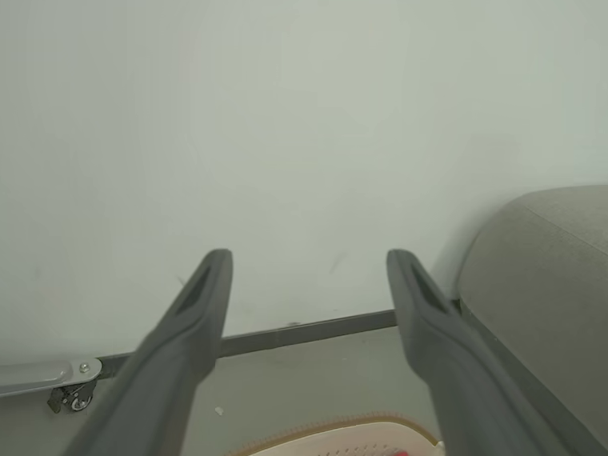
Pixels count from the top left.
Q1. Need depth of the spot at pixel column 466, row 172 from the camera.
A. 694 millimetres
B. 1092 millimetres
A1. A

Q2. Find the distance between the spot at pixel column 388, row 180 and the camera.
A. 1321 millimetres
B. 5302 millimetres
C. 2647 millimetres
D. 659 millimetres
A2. D

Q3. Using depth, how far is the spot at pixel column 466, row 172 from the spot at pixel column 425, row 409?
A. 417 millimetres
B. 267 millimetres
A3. A

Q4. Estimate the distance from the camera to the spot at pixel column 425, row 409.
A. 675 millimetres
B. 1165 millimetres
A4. A

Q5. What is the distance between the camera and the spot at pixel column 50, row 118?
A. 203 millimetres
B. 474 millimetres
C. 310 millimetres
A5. B

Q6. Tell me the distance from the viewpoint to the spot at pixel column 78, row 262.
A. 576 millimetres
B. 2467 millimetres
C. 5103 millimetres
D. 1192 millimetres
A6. A

